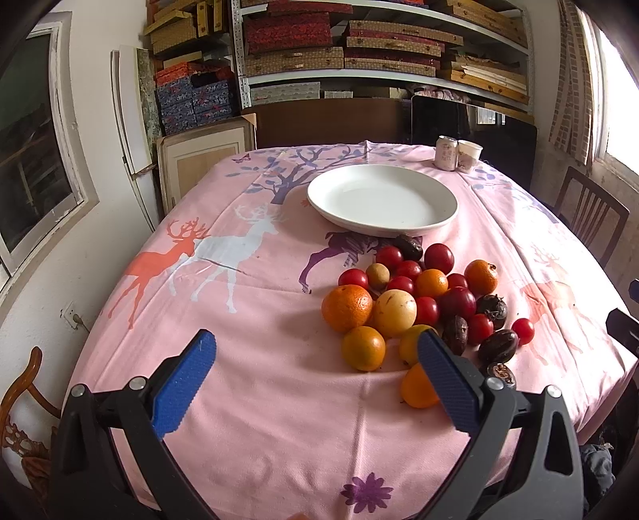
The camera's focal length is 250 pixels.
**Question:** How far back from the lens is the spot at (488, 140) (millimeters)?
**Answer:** Around 1073 mm.

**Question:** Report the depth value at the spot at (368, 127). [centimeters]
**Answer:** Around 119.6 cm.

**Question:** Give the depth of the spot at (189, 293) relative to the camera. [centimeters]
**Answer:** Around 26.8 cm.

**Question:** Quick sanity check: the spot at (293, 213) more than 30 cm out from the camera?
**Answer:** Yes.

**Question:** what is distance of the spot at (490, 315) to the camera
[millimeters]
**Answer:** Around 193 mm.

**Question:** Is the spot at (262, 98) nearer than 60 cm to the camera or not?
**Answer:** No.

